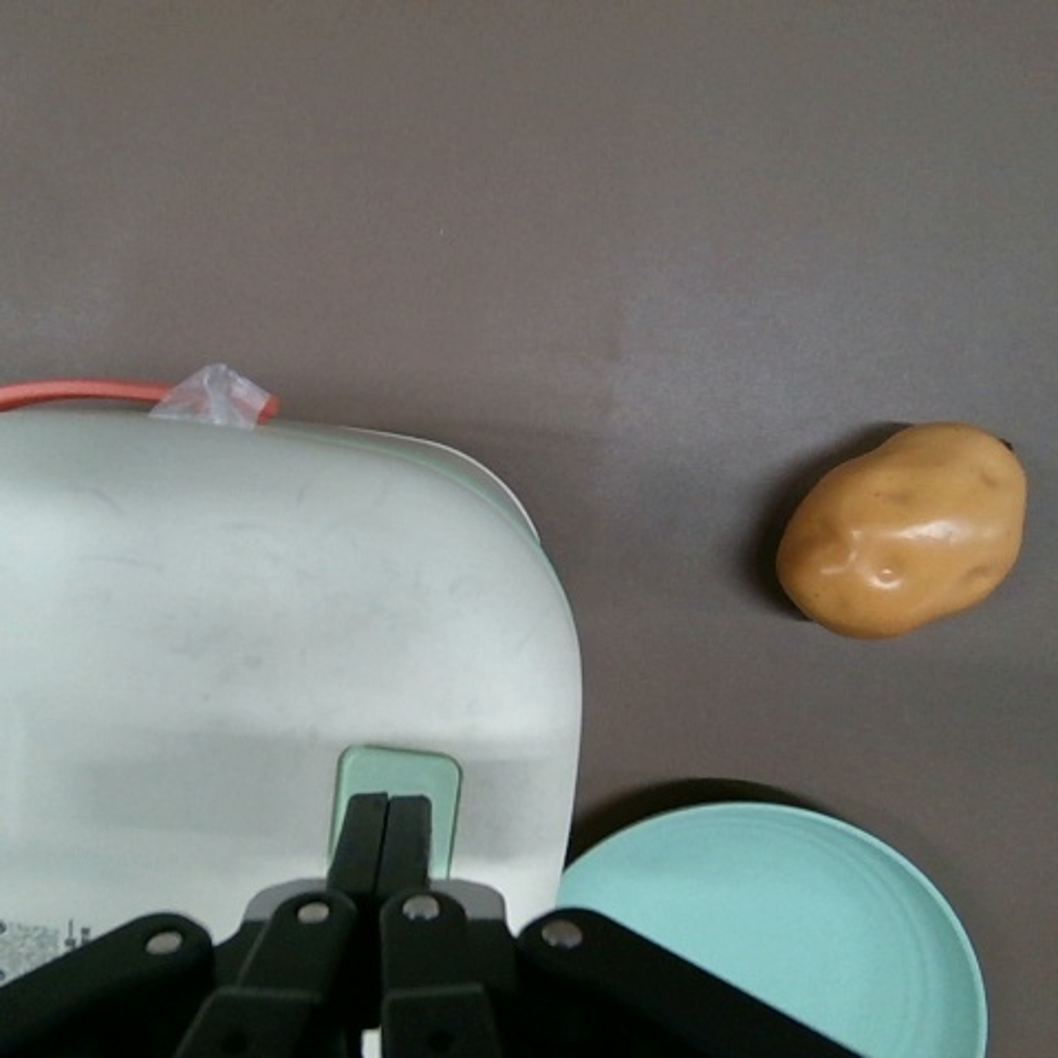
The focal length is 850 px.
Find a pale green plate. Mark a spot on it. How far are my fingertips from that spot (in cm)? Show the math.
Where the fingertips would meet: at (397, 822), depth ~ 15.5 cm
Pale green plate: at (776, 898), depth ~ 35.9 cm
Forward = object depth - fingertip depth = 35.9 - 15.5 = 20.4 cm
Right of the fingertips ~ 14.8 cm
Down from the fingertips ~ 10.3 cm
Total distance = sqrt(forward**2 + right**2 + down**2) = sqrt(20.4**2 + 14.8**2 + 10.3**2) = 27.2 cm
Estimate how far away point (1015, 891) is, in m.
0.358
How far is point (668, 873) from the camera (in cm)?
36.1
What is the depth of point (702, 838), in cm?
35.5
